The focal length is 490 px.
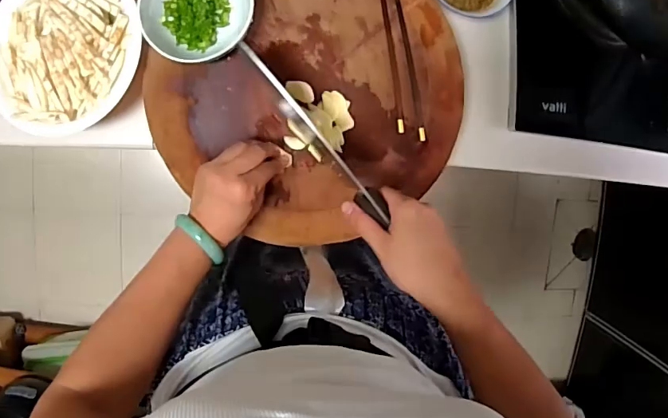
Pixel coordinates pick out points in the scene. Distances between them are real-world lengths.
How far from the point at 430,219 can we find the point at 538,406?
19.5cm

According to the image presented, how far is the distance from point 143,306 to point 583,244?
1595 mm

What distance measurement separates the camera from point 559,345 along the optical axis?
5.440 ft

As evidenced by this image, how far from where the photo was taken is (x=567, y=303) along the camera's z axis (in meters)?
1.627

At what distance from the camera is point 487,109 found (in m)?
0.632

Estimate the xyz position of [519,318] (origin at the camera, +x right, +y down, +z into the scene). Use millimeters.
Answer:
(678, 389, 1658)

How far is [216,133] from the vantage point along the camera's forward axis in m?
0.538

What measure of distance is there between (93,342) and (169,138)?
250mm

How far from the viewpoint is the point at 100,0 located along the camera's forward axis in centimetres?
48.5

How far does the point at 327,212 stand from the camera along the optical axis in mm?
569

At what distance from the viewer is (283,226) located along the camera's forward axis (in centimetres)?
55.9

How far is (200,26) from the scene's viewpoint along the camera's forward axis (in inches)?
19.65

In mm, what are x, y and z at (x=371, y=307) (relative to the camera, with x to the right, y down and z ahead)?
(35, 90, 448)

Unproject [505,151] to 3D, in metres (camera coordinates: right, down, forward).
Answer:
(0.240, -0.077, 0.650)

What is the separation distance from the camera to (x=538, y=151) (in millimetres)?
651
